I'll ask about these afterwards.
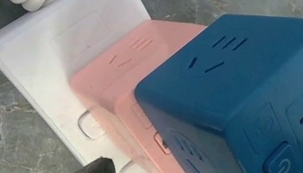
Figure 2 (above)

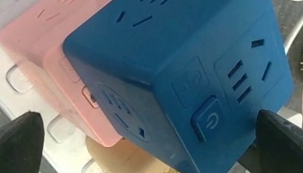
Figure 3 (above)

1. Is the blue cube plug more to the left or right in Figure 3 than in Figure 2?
left
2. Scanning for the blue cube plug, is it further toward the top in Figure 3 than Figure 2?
yes
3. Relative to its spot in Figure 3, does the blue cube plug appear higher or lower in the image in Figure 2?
lower
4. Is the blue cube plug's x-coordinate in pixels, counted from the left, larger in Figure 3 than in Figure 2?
no
